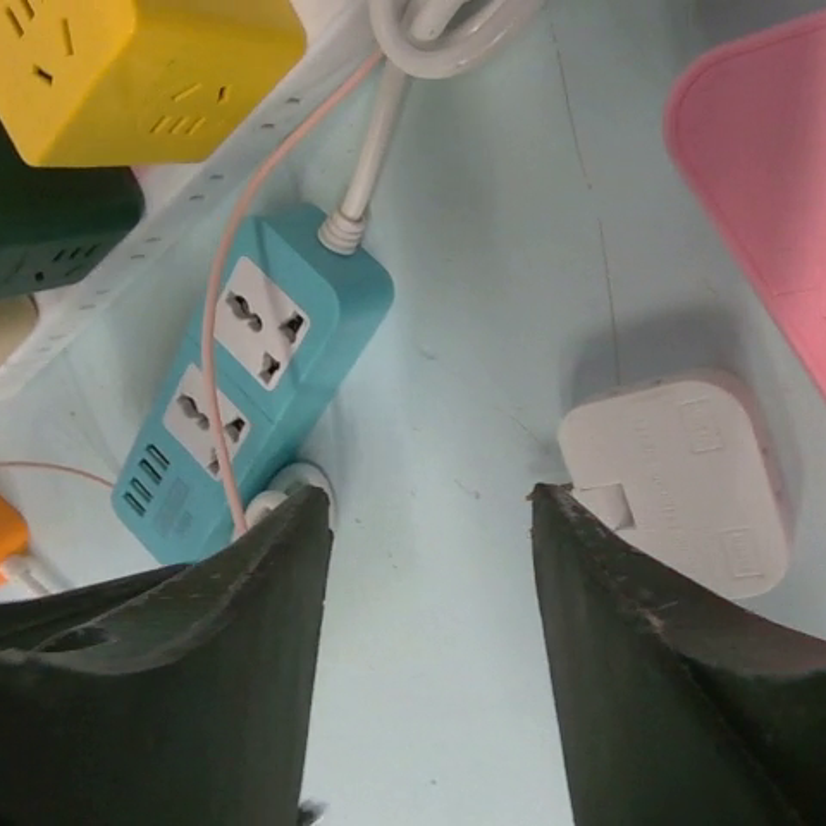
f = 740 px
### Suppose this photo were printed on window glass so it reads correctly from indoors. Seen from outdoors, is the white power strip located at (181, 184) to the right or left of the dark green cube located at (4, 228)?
left

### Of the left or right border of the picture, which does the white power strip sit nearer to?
left

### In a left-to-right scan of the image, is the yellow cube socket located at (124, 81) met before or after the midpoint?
before

